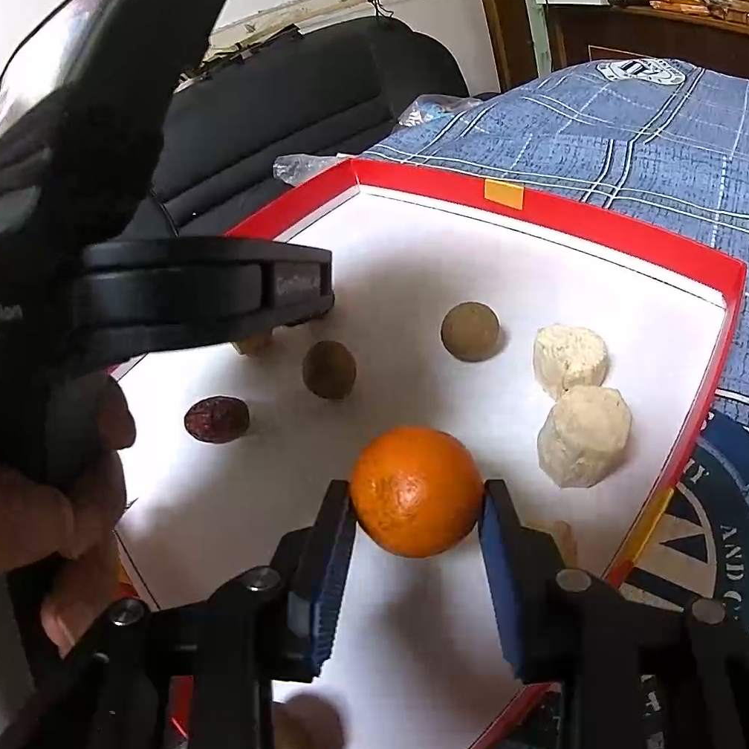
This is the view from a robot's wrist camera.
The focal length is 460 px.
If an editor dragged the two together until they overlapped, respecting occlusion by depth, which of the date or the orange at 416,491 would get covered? the date
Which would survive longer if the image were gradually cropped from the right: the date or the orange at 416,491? the date
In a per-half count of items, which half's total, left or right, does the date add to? left
